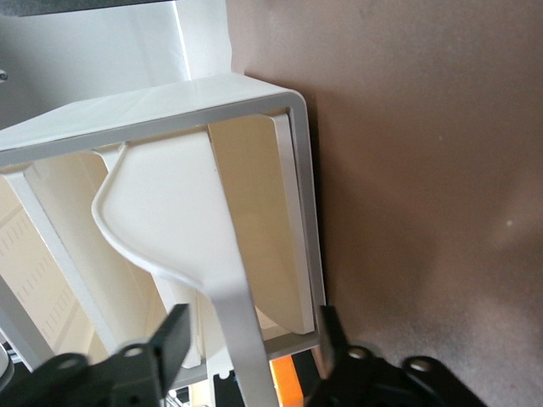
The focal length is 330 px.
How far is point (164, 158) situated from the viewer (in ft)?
0.746

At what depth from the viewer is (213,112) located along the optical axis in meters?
0.242

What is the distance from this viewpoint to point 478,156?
4.52 inches

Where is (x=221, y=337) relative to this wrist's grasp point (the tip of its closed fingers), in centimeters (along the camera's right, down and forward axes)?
(-4.6, 7.9, 19.1)

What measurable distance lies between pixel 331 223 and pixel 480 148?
177 millimetres

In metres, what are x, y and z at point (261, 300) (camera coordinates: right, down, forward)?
(-0.015, 0.115, 0.403)

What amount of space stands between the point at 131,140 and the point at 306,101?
0.144 m

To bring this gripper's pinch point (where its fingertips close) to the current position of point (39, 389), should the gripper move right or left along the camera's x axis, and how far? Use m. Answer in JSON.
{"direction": "left", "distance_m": 0.058}

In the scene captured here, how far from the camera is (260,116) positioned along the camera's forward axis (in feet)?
0.872

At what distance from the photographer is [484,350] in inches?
5.17

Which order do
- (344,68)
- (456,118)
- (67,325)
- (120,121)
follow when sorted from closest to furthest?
(456,118) → (344,68) → (120,121) → (67,325)

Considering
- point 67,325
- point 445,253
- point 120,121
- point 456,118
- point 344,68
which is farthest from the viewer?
point 67,325

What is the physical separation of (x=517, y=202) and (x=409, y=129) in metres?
0.060

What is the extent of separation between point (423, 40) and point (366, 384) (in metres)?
0.128

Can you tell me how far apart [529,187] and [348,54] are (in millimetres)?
130

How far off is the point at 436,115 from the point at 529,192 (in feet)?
0.155

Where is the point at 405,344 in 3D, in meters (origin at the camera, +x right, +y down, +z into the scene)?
(0.079, 0.082, 0.196)

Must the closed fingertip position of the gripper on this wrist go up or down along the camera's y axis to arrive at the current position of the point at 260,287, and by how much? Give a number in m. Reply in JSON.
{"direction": "down", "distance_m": 0.036}

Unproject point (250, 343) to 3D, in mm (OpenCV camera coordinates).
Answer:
(-12, 67, 161)

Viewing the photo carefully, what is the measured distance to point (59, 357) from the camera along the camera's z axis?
0.361ft

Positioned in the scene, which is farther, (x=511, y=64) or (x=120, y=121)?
(x=120, y=121)

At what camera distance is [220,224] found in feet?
0.564

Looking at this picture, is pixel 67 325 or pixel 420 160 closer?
pixel 420 160

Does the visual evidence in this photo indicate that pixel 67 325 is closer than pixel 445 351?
No

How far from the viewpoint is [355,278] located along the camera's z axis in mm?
255

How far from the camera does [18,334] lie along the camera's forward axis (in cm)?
28.2

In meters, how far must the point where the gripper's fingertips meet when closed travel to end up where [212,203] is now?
0.072
